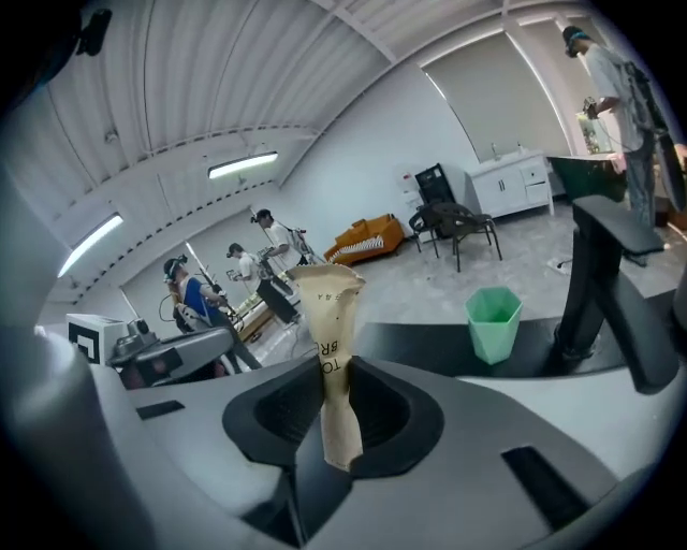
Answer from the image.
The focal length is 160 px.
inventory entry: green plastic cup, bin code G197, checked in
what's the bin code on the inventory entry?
the bin code is G197.

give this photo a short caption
wrist view inside a bright workroom

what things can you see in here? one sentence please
there's a paper packet, a green cup, black chairs, an orange sofa, a white cabinet, ceiling lights and several people wearing headgear.

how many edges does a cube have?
a cube has 12 edges.

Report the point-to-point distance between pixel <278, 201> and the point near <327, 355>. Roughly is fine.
454cm

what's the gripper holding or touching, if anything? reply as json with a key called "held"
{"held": "tan paper packet with dark lettering"}

